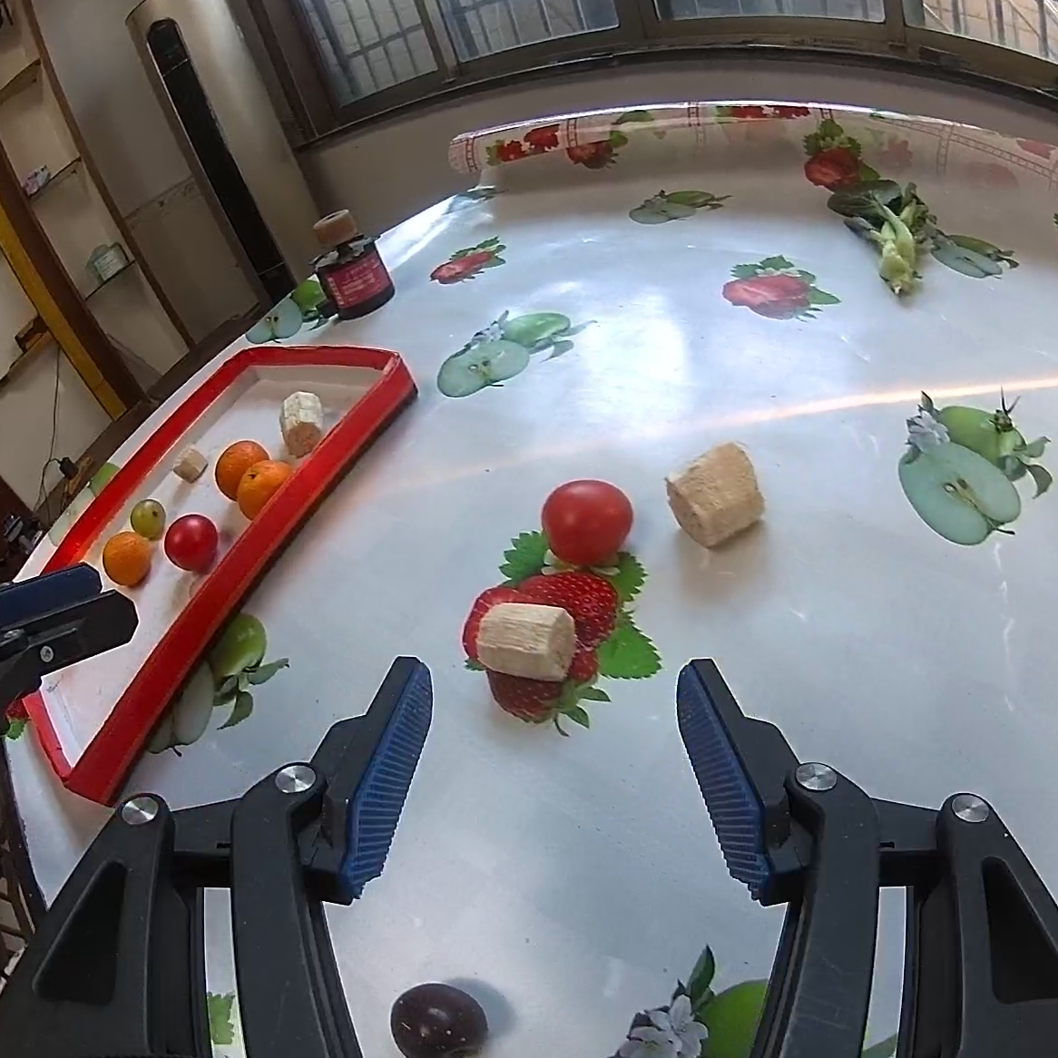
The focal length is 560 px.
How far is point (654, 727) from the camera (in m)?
0.17
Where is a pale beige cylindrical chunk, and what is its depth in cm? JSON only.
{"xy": [528, 641], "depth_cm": 17.6}
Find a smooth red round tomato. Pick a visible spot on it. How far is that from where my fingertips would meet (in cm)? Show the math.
Where the fingertips would meet: pixel (555, 680), depth ≈ 12.9 cm
Smooth red round tomato: pixel (587, 522), depth ≈ 19.9 cm
Ahead = object depth − fingertip depth = 19.9 − 12.9 = 7.0 cm
Right of the fingertips ≈ 1.2 cm
Down from the fingertips ≈ -3.8 cm
Total distance = √(ahead² + right² + down²) = √(7.0² + 1.2² + (-3.8)²) = 8.1 cm
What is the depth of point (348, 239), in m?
0.40
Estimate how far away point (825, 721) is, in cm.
15.4
